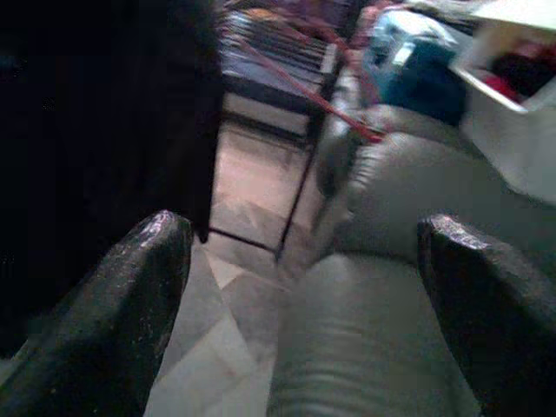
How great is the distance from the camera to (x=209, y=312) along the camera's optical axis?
90.5 cm

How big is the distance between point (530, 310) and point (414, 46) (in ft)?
2.93

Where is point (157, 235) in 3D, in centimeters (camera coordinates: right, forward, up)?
(-2.7, 7.8, -0.7)

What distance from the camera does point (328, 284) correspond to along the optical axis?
0.54 metres

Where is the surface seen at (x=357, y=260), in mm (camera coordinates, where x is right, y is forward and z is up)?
(121, 556, -87)

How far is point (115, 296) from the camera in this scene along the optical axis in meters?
0.06

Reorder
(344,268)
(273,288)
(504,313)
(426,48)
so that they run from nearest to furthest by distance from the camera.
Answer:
(504,313)
(344,268)
(426,48)
(273,288)

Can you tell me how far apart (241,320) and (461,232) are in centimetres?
89.2

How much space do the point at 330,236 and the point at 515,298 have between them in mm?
551

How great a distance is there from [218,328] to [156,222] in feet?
2.82

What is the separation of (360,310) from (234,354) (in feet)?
1.56

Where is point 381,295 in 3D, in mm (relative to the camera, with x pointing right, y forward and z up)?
(142, 498, -128)

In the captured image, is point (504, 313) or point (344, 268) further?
point (344, 268)

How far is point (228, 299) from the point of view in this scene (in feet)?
3.11

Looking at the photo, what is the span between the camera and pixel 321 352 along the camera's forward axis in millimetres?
443

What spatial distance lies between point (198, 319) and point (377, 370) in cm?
57.1

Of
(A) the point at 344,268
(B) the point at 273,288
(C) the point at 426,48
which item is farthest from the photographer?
(B) the point at 273,288

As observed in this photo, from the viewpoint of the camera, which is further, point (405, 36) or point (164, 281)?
point (405, 36)

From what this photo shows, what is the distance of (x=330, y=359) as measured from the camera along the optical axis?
16.98 inches

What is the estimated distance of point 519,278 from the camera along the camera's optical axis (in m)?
0.07

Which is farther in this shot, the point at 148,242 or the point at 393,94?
the point at 393,94

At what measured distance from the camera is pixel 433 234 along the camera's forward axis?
8.6 cm

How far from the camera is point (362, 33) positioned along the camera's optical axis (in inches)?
39.24
